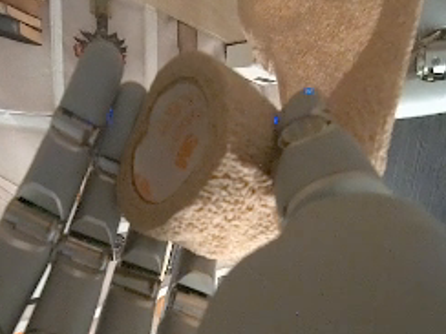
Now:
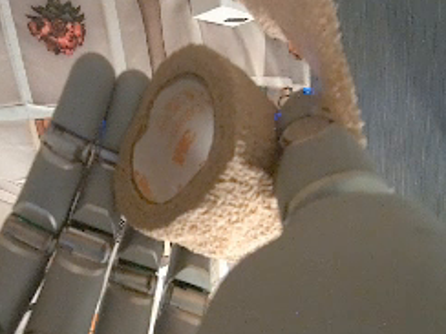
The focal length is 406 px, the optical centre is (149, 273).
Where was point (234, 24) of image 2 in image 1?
[263, 83]
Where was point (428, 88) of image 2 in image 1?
[434, 178]
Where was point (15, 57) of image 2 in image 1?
[57, 72]
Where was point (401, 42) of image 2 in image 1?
[415, 130]
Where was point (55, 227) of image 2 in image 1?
moved
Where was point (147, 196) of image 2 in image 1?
moved
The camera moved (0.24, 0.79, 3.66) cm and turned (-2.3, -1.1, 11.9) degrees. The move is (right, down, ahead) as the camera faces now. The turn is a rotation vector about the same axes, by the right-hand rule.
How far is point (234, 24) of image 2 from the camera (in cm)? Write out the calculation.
In image 1: (263, 83)
Lens distortion: small, but non-square pixels can throw off triangulation
Estimated depth ≈ 85.7 cm
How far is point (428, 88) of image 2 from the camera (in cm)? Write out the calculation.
In image 1: (434, 178)
Lens distortion: small, but non-square pixels can throw off triangulation
Estimated depth ≈ 157.4 cm
